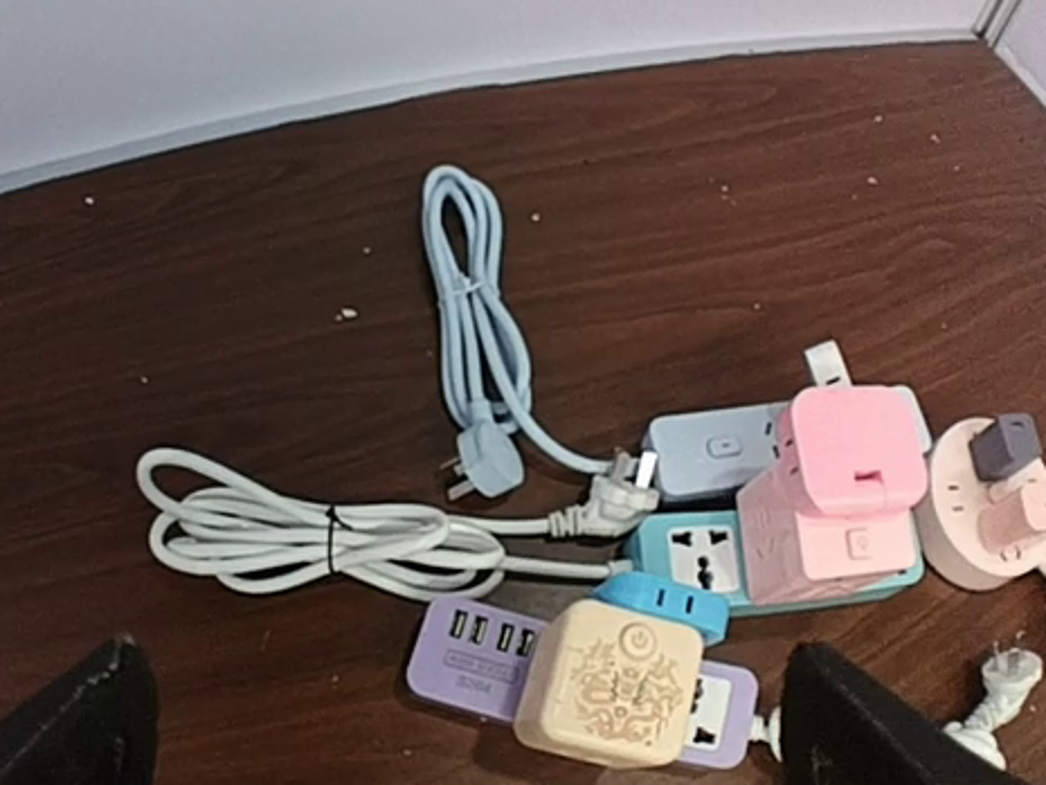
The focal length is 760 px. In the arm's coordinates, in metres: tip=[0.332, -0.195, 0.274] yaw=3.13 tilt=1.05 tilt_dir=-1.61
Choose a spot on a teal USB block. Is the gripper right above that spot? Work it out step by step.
Teal USB block: at (682, 547)
Where the gripper would land: (440, 752)
Gap right in the picture ≈ 0.115 m
Gap up in the picture ≈ 0.093 m
Picture right, in the arm's axes = (cos(yaw), sin(yaw)) = (cos(3.13), sin(3.13)) = (-1.000, 0.012)
Picture up, in the arm's axes = (-sin(yaw), cos(yaw)) = (-0.012, -1.000)
Move = gap right × picture right + gap up × picture up = 0.115 × (-1.000, 0.012) + 0.093 × (-0.012, -1.000) = (-0.116, -0.092) m
Target = tip + move = (0.332, -0.195) + (-0.116, -0.092) = (0.216, -0.287) m
Length of the move = √((-0.116)² + (-0.092)²) = 0.148 m
Lined up (within 0.02 m)? 0.148 ≥ 0.02, so no
